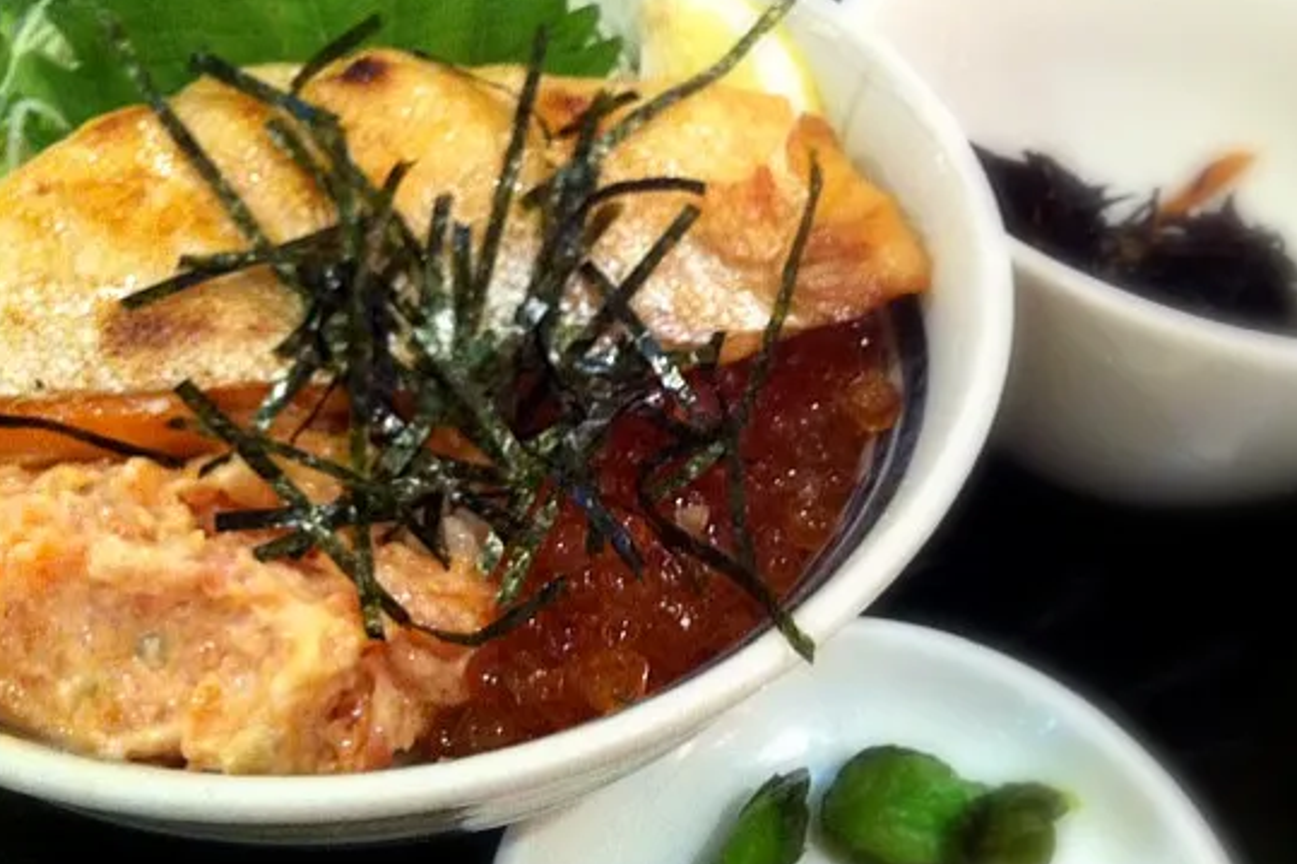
I'd like the distance from the camera to the salmon roe at x=674, y=588. [m] Leave out the unit. 0.246
Please verify whether the lens is less than 0.6 metres from the green pickled vegetable at x=903, y=826. yes
For this image, is point x=807, y=78 less than 0.5 metres away from the camera? yes
Distance of point x=814, y=244 from the lens? [m] Leave out the unit. 0.260
camera to point x=90, y=465 distance pls
[m] Leave out the unit. 0.241
What's the camera depth reading for point x=208, y=687? [m] Leave out the unit. 0.227
